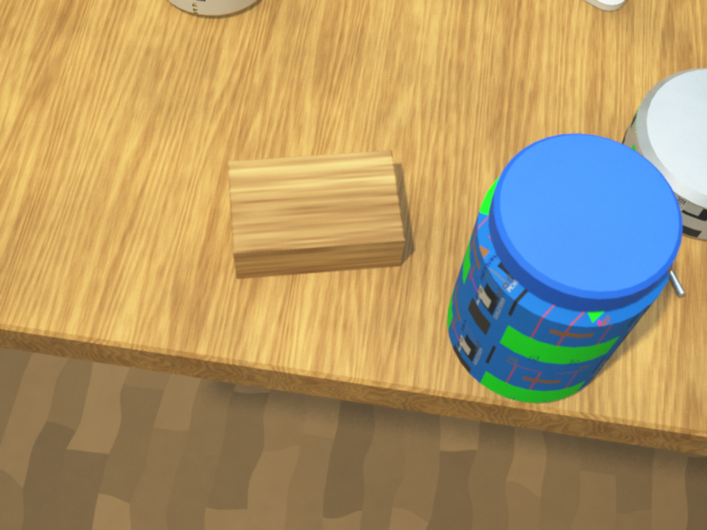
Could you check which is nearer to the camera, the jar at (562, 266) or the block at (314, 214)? jar
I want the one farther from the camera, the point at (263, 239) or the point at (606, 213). point at (263, 239)
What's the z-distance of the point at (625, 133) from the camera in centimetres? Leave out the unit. 49.7
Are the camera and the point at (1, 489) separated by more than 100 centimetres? Yes.
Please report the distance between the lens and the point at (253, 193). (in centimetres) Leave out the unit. 44.8
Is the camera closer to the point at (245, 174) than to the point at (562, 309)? No.
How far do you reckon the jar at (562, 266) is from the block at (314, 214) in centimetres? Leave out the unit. 14.0
